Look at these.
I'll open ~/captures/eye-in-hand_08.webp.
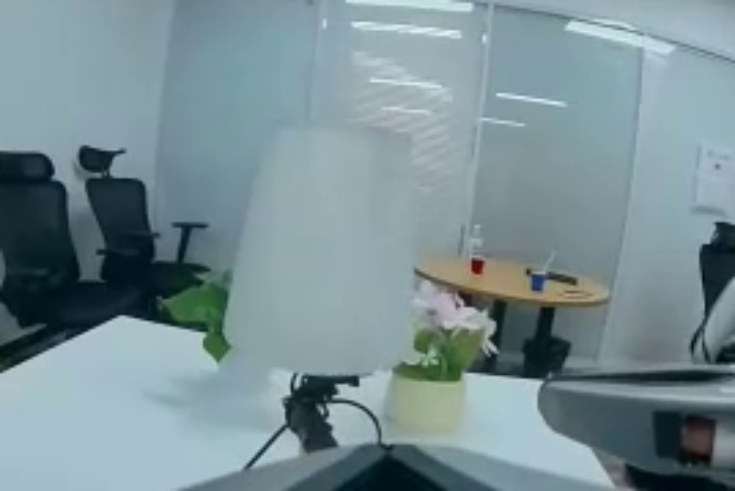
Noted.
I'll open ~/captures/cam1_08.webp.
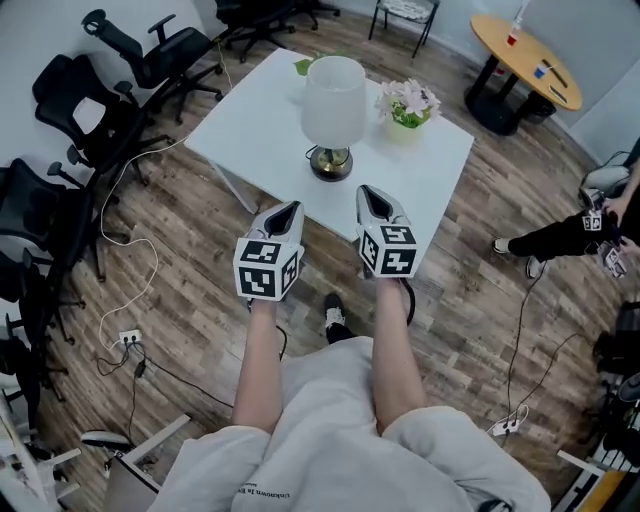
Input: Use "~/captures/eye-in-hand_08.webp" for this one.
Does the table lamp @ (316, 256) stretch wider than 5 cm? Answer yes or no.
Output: yes
